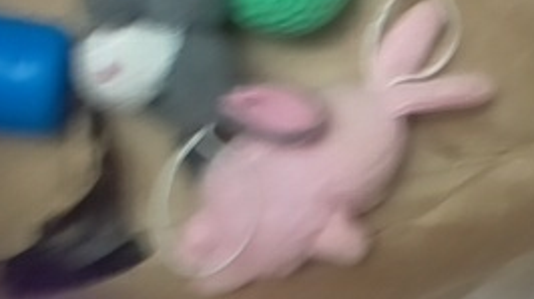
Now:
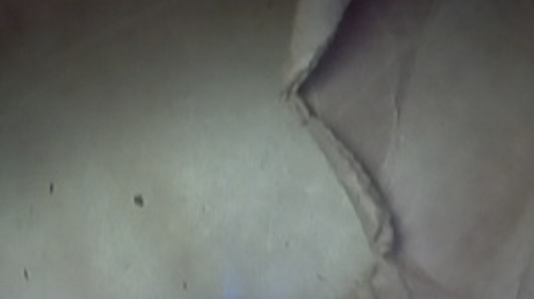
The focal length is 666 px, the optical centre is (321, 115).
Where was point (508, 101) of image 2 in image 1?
out of view
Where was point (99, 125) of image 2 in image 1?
out of view
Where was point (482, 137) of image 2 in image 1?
out of view
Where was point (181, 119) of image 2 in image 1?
out of view
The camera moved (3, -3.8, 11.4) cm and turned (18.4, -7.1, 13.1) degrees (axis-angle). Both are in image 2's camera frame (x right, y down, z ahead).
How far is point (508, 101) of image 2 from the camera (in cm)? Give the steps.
Same point in image 1: out of view, so can't triangulate
Depth by eye ~ 11.8 cm
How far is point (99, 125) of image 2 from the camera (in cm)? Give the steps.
Same point in image 1: out of view, so can't triangulate
Depth by eye ~ 12.7 cm
